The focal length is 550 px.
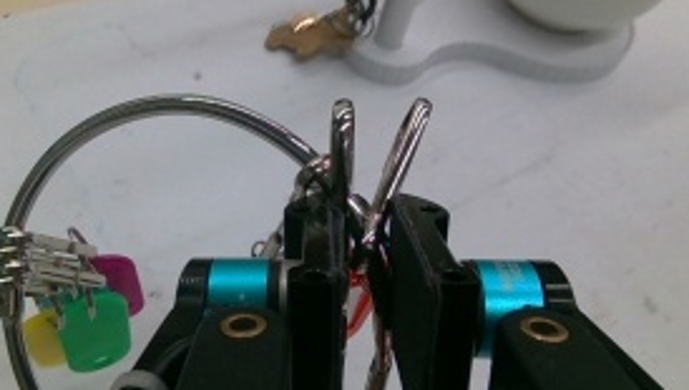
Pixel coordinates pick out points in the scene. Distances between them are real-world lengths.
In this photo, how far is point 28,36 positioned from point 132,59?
0.06m

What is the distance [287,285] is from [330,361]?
13 millimetres

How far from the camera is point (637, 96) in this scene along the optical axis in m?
0.41

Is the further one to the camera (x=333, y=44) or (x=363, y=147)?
(x=333, y=44)

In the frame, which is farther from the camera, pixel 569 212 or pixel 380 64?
pixel 380 64

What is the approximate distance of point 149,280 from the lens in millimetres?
240

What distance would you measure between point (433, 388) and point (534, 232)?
0.25 meters

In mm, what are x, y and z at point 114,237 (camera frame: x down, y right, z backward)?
(20, -108, -248)

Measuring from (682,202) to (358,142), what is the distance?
0.21 m

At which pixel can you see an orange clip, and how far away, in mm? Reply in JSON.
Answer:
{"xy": [323, 31], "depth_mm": 352}

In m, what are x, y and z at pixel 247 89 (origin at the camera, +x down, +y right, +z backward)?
(-0.064, -0.059, -0.327)

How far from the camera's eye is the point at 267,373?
60mm

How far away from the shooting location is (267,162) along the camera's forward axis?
29.7 cm

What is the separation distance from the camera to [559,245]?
309mm

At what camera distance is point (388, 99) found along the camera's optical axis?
34.8 centimetres

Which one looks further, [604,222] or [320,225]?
[604,222]

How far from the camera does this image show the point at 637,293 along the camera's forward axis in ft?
0.99

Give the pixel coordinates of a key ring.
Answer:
(157, 119)

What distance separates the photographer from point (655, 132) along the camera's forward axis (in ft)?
1.28
